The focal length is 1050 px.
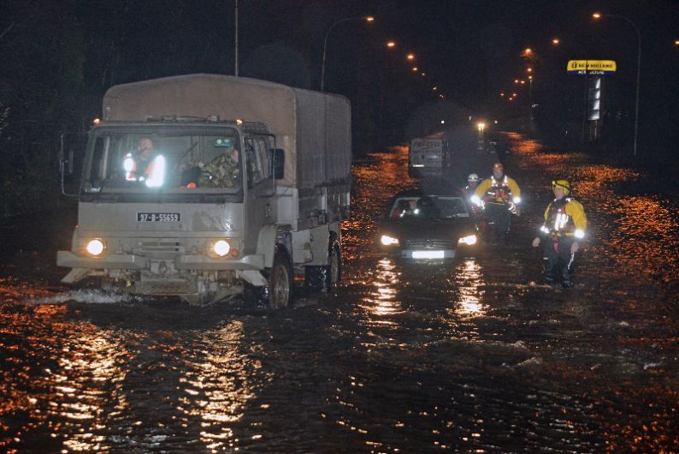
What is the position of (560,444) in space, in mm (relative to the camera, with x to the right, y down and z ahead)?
(1514, 1484, 7207)

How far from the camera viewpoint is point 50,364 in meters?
9.63

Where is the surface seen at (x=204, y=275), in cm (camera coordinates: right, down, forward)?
(-158, 57, 1237)

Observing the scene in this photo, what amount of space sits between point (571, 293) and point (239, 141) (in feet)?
19.5

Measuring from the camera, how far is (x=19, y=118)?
26828 mm

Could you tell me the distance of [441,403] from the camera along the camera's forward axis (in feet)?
27.5

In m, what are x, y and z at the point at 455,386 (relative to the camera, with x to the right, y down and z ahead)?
(0.99, 1.36, 9.01)

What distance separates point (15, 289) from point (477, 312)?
21.2 ft

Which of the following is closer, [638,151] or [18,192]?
[18,192]

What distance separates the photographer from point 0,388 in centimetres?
865

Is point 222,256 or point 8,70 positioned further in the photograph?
point 8,70

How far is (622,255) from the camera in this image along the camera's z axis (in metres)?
20.5

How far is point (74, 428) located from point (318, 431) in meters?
1.71

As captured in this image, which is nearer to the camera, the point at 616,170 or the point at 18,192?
the point at 18,192

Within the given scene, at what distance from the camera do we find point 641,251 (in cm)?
2123

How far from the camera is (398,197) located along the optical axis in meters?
20.8

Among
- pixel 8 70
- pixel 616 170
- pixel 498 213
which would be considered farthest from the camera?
pixel 616 170

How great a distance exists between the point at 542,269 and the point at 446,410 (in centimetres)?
1072

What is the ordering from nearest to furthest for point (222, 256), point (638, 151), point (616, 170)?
point (222, 256), point (616, 170), point (638, 151)

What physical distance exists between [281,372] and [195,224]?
10.1ft

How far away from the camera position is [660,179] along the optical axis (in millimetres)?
47094

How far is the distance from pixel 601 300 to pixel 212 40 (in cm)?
4070

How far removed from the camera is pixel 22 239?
22.1 meters
